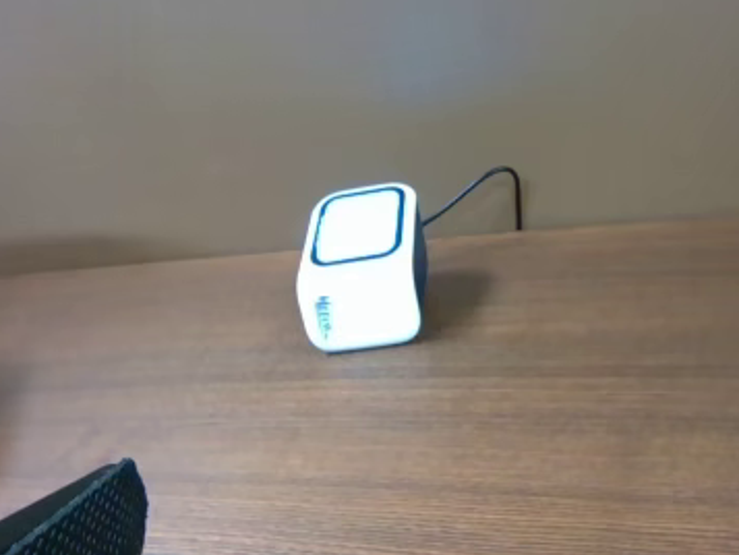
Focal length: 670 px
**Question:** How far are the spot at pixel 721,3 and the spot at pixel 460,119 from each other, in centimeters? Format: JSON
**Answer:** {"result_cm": 23.4}

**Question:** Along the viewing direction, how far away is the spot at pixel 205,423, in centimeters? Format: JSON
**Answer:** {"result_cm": 48.1}

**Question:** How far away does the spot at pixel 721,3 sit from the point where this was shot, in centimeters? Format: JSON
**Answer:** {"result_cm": 47.6}

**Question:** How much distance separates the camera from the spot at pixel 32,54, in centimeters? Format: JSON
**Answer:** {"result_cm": 72.7}

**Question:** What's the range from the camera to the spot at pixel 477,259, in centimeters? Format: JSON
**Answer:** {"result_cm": 59.9}

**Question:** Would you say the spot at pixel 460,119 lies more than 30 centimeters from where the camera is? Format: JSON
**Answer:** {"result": true}

